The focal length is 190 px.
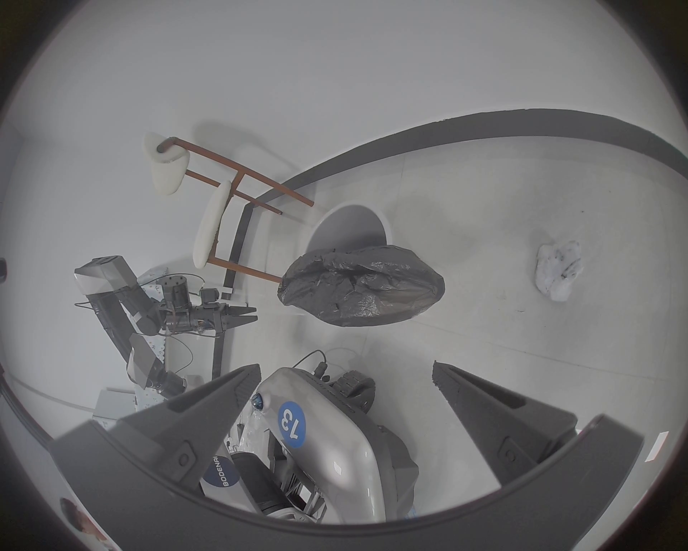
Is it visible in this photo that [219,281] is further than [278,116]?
Yes

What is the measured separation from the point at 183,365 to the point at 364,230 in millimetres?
1957

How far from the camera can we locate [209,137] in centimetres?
59.3

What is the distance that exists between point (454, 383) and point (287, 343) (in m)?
0.83

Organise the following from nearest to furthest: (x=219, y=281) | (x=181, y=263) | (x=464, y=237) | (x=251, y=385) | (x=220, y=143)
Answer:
1. (x=251, y=385)
2. (x=464, y=237)
3. (x=220, y=143)
4. (x=181, y=263)
5. (x=219, y=281)

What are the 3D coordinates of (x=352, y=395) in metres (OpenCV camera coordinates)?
(0.023, 0.279, 0.390)

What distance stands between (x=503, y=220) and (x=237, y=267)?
0.84 m

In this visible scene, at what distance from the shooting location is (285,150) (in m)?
0.68

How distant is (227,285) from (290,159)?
1.27 m

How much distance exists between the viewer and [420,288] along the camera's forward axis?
0.698 ft

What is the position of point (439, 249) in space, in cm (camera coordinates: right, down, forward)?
(24.3, -6.6, 43.0)

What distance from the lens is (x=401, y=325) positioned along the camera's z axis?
0.46 meters

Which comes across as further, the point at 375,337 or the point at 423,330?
the point at 375,337

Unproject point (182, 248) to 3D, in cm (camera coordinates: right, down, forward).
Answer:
(-121.1, -20.4, 111.7)

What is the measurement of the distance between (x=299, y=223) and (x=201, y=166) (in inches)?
29.14

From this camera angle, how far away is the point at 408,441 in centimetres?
36.3

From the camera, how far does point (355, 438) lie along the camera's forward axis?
241 millimetres

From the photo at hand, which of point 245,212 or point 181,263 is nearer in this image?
point 181,263

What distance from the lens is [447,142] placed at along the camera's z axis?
0.44m

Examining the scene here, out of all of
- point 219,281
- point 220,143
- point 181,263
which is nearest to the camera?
point 220,143

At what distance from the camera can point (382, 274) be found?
0.777 ft

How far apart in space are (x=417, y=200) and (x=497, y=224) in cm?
23.2

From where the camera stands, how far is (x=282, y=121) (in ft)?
1.66
